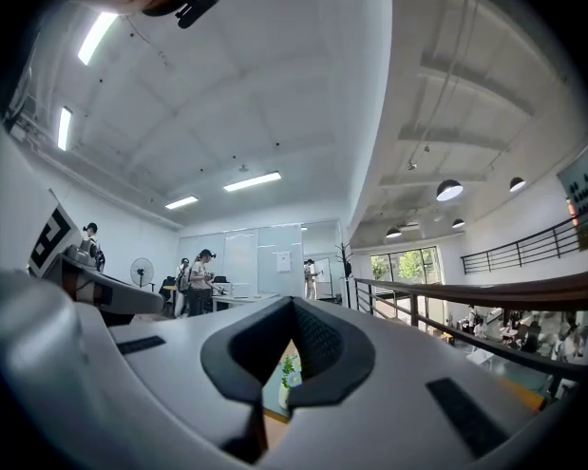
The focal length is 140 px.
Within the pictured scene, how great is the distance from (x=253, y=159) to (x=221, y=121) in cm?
112.8

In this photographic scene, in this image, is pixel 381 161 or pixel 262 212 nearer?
pixel 381 161

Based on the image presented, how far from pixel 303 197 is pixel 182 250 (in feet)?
14.730

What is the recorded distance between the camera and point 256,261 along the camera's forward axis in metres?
3.515

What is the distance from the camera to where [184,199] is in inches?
117.91

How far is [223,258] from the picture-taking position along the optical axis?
377.0cm

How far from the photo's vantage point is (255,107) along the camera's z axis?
6.399ft

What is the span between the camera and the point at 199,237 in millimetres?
4216

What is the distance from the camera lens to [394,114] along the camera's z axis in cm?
74.4

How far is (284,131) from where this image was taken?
2442mm

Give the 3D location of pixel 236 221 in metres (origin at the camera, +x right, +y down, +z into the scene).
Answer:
(-1.680, -0.379, 3.986)

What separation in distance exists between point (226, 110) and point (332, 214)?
10.146ft

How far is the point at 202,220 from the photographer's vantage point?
14.313ft

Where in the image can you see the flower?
[290,373]

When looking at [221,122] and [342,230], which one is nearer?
[221,122]

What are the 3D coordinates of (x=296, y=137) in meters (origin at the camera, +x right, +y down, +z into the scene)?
(0.057, -1.982, 2.562)

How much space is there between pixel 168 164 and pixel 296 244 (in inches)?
158.39

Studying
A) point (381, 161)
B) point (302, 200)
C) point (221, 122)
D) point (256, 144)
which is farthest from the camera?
point (302, 200)
